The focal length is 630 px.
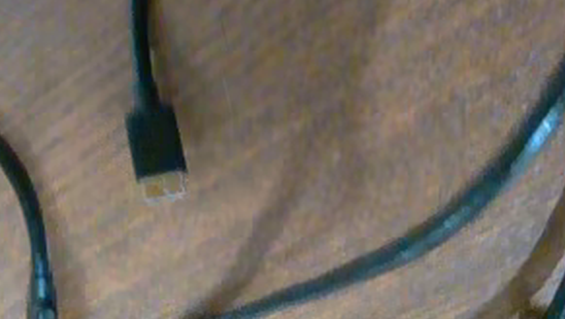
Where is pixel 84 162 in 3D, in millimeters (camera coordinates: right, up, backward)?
(-68, -1, -215)

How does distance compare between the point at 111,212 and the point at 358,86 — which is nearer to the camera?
the point at 358,86

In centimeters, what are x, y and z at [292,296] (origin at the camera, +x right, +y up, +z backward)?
(0.3, -4.4, -19.7)

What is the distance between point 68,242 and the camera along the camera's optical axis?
0.220 m

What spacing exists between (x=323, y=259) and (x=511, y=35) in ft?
0.273

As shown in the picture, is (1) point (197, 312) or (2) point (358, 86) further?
(1) point (197, 312)

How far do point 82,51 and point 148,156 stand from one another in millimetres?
46

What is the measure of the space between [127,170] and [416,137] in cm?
9.5

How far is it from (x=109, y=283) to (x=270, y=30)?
0.334 feet

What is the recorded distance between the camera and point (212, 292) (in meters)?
0.205

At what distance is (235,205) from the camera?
0.201 metres

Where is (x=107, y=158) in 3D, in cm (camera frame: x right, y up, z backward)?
(-5.9, 0.0, -21.3)

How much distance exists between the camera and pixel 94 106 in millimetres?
213

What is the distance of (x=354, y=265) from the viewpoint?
0.191 m

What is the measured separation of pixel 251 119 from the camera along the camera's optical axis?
7.75 inches

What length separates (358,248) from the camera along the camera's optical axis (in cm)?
19.0

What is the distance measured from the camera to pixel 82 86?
21.3 centimetres

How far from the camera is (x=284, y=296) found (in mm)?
198

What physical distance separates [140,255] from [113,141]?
4.0 cm

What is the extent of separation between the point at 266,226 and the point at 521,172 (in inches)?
3.02
